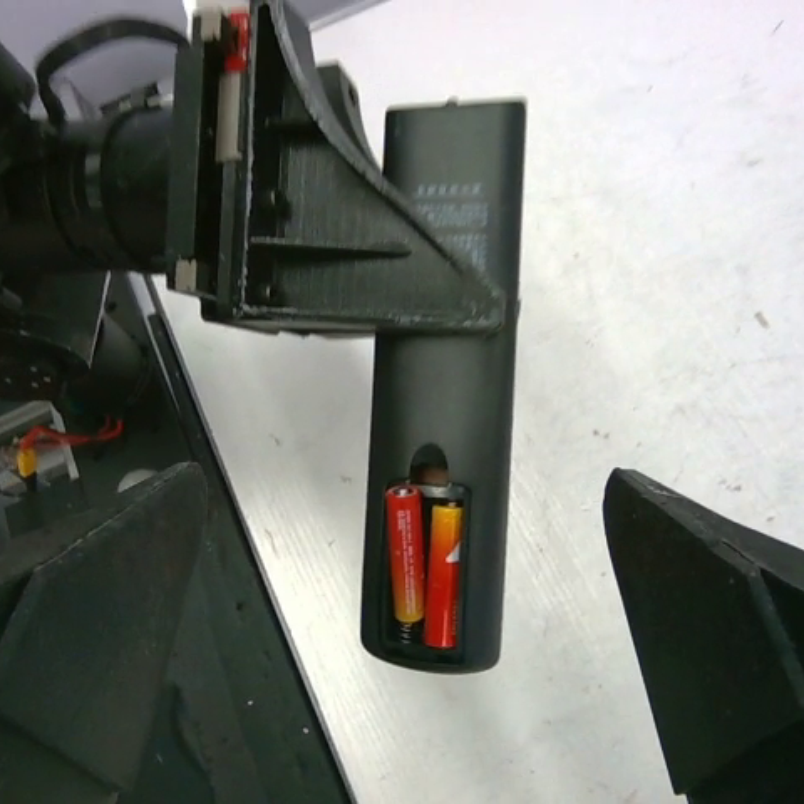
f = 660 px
how far left-right is the batteries @ (424, 566) relative to the hand
(in cm) Answer in JSON. Positive means left.
Answer:
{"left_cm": -0.6}
How far ahead, along the approach direction, is the batteries @ (424, 566) from the gripper fingers? (in cm) Answer in JSON.
Answer:
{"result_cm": 1.1}
